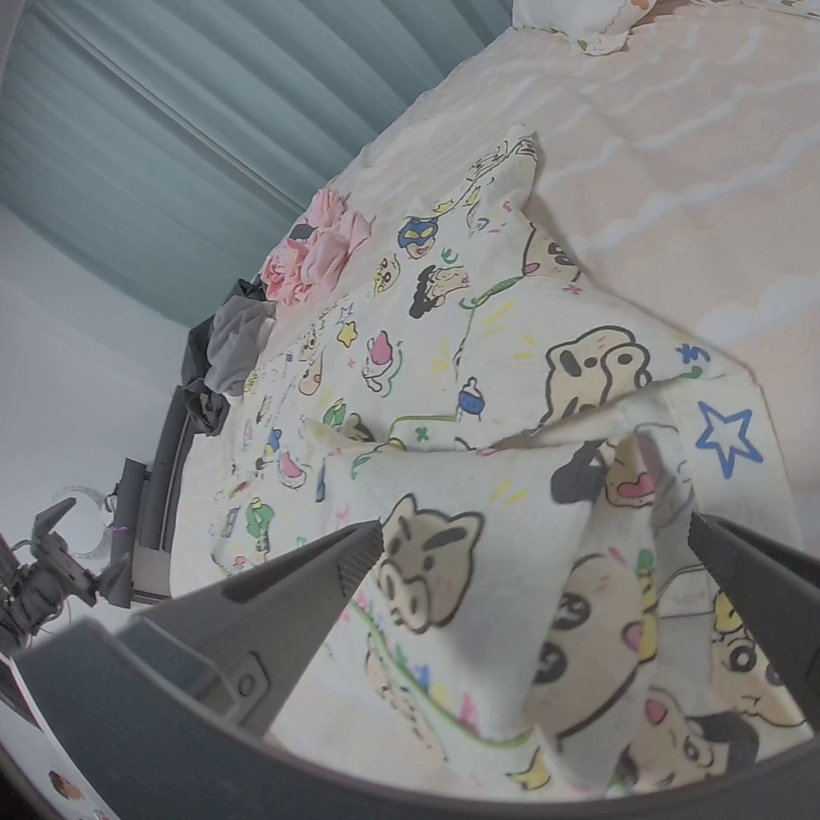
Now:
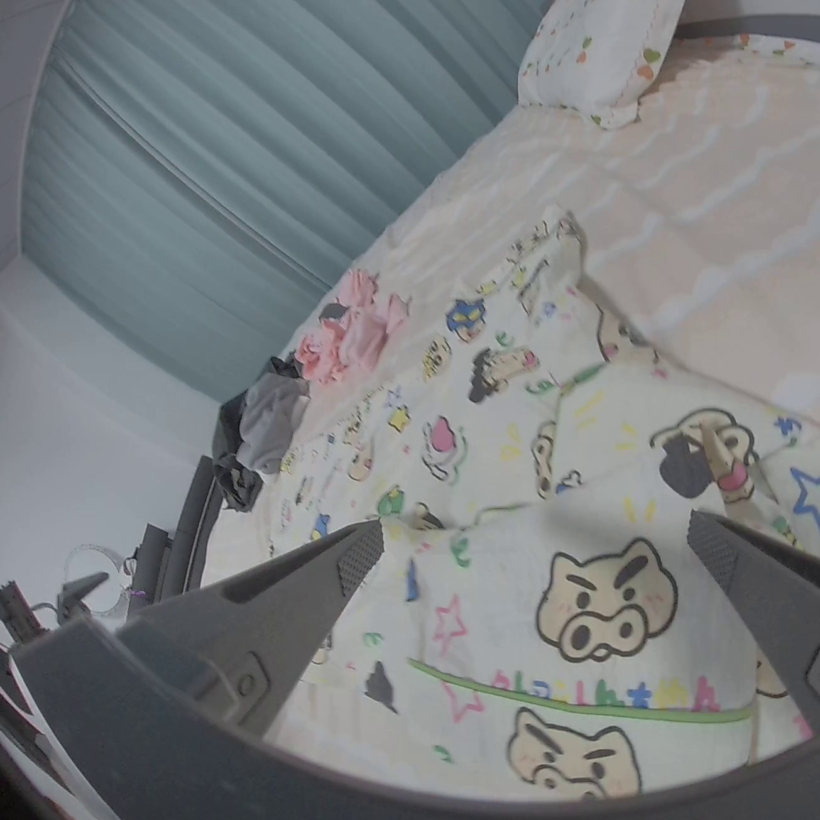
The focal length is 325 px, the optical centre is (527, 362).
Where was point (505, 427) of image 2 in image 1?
[438, 341]
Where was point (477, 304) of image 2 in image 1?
[431, 222]
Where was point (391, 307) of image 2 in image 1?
[354, 226]
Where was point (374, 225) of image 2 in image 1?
[354, 146]
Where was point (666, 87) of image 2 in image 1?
[661, 19]
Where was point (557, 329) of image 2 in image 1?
[484, 243]
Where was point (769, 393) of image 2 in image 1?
[693, 324]
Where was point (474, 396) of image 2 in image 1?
[414, 311]
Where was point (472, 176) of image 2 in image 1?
[453, 96]
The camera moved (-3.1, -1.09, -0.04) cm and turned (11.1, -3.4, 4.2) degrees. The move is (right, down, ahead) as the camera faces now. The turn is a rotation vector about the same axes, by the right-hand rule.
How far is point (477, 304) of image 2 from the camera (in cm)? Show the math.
Same point in image 1: (431, 222)
Lens distortion: too large to triangulate
Estimated depth ≈ 30.3 cm
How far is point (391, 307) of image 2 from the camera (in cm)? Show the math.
Same point in image 1: (354, 226)
Lens distortion: too large to triangulate
Estimated depth ≈ 44.6 cm
